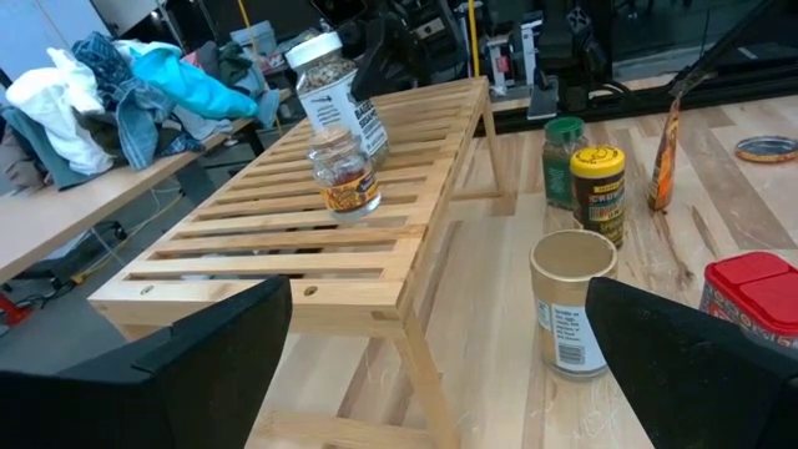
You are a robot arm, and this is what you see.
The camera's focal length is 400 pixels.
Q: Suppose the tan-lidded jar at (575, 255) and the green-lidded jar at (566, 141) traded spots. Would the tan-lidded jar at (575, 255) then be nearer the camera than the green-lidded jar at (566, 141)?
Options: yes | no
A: no
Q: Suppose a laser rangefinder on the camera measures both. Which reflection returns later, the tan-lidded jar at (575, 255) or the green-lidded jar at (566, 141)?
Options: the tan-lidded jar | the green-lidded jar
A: the green-lidded jar
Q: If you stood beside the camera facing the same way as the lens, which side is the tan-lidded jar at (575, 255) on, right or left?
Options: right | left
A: right
